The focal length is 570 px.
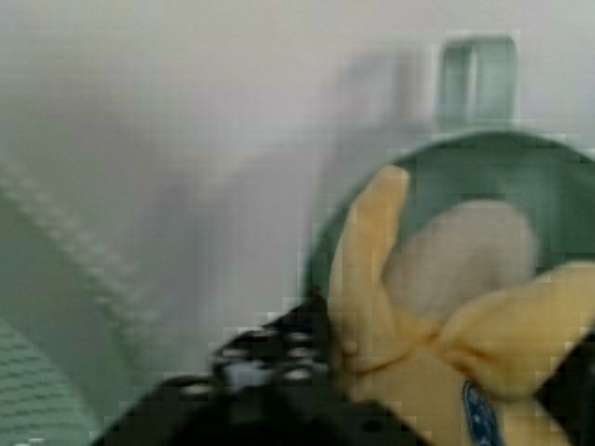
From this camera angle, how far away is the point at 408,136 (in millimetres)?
260

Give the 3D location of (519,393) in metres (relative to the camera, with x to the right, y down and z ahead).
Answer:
(0.051, 0.039, 0.133)

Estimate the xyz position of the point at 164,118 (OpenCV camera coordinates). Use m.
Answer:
(-0.061, -0.048, 0.261)

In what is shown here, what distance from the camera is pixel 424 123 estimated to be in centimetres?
26.1

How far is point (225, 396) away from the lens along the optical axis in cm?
10.6

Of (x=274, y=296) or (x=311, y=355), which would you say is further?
(x=274, y=296)

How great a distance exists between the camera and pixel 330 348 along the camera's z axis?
127 millimetres

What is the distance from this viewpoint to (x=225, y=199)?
0.26 meters

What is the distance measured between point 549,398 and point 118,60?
22.0cm

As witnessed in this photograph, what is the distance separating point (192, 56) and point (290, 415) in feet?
0.67

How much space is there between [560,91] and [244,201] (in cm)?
15.1

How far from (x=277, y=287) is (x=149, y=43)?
0.410 ft

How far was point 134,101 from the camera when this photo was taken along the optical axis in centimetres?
26.1

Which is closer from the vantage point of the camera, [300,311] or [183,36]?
[300,311]

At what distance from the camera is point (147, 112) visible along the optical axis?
26.1cm

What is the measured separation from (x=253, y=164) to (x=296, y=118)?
0.03 meters

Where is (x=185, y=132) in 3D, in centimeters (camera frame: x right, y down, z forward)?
(-5.1, -4.1, 26.1)

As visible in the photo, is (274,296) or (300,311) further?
(274,296)

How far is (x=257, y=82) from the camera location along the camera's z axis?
0.26m

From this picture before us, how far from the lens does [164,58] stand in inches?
10.30
